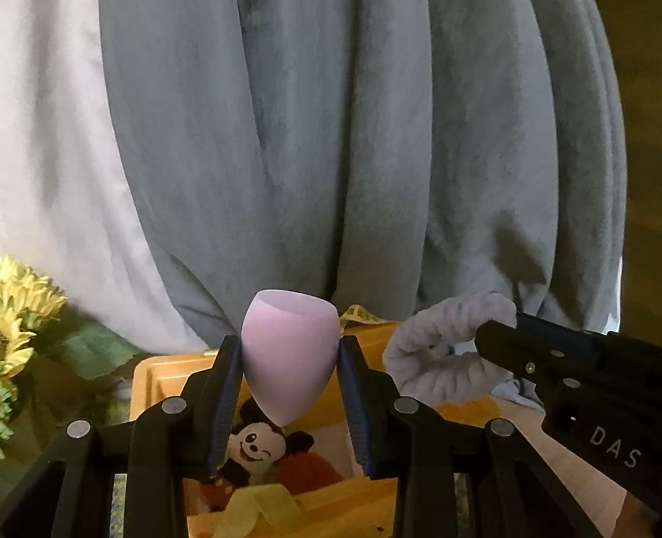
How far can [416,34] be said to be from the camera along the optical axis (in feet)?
0.868

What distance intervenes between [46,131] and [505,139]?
495 millimetres

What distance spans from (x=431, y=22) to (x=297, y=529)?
1.722 ft

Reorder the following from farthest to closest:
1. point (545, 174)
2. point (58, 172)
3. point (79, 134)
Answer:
point (545, 174) → point (79, 134) → point (58, 172)

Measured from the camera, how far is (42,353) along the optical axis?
20.5 centimetres

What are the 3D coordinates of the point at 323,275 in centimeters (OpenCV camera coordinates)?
(-0.8, 0.8, 37.4)

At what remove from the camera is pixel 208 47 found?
0.210 m

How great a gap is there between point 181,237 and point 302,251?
126 mm

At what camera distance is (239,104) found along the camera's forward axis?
241 mm

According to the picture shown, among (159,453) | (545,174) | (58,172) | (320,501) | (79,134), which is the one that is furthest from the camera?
(545,174)

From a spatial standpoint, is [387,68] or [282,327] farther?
[387,68]

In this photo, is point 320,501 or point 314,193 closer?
point 320,501

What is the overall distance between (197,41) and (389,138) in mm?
203

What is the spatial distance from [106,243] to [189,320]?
0.513 ft

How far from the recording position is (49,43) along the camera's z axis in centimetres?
17.0

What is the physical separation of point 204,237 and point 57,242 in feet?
0.504

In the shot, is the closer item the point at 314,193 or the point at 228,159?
the point at 228,159

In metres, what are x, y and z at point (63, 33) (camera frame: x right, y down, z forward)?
(-0.269, -0.250, 0.183)

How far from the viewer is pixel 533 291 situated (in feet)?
1.400

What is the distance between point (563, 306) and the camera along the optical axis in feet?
1.294

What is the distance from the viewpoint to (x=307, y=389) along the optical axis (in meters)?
0.107

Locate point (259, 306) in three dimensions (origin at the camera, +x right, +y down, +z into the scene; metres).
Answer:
(-0.024, 0.013, 0.110)

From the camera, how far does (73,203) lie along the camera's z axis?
24.6cm
